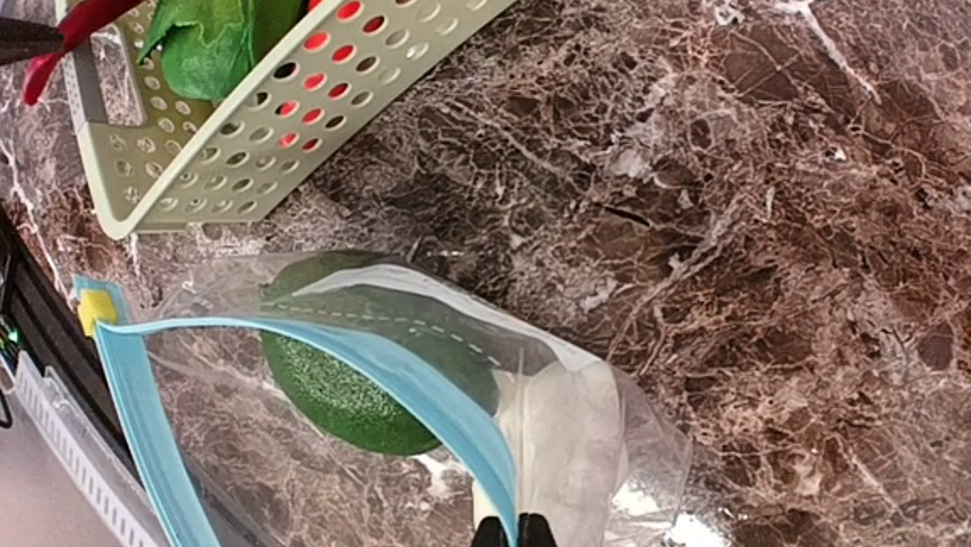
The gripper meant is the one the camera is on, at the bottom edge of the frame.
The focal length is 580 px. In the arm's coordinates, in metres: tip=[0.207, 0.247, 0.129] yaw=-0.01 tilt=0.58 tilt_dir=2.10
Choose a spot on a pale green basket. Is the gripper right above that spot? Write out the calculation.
Pale green basket: pixel (229, 160)
Where the gripper would land: (617, 400)
Gap right in the picture ≈ -0.133 m
Gap up in the picture ≈ 0.089 m
Picture right, in the arm's axes = (cos(yaw), sin(yaw)) = (cos(-0.01), sin(-0.01)) = (1.000, -0.010)
Picture up, in the arm's axes = (-sin(yaw), cos(yaw)) = (0.010, 1.000)
Move = gap right × picture right + gap up × picture up = -0.133 × (1.000, -0.010) + 0.089 × (0.010, 1.000) = (-0.132, 0.090) m
Goal = tip + move = (0.207, 0.247) + (-0.132, 0.090) = (0.075, 0.337) m
Length of the move = √((-0.132)² + 0.090²) = 0.160 m
Lined up (within 0.02 m)? 0.160 ≥ 0.02, so no
